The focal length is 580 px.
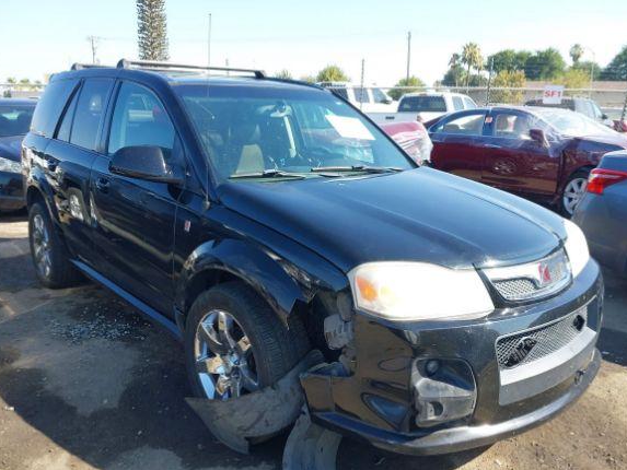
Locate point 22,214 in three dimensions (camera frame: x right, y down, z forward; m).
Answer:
(-4.33, -0.30, 8.54)

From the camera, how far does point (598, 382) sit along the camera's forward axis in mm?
3632

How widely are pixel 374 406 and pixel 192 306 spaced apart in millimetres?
1182

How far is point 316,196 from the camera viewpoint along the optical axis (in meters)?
2.88

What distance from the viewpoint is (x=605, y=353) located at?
13.2 feet

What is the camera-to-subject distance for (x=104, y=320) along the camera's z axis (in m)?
4.48

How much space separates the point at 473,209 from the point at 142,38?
15.2ft

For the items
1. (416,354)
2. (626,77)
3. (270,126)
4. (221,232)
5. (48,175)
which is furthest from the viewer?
(626,77)

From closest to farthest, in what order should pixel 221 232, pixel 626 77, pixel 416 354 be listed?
pixel 416 354 < pixel 221 232 < pixel 626 77

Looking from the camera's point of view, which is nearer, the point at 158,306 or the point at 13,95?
the point at 158,306

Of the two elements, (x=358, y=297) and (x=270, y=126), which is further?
(x=270, y=126)

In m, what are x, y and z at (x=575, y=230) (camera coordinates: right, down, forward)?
(1.45, -0.03, 3.20)

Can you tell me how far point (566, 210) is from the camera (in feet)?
27.3

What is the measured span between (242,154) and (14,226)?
232 inches

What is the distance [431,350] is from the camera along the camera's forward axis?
2.20 m

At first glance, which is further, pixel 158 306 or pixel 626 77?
pixel 626 77

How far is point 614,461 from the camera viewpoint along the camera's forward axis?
2.85m

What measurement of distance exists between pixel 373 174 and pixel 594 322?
1.45 metres

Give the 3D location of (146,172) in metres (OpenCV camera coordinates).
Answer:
(-0.89, -0.34, 3.08)

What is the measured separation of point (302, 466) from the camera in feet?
8.31

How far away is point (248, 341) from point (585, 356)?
1584 millimetres

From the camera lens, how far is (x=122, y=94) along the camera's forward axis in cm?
387

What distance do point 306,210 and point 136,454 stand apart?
4.93ft
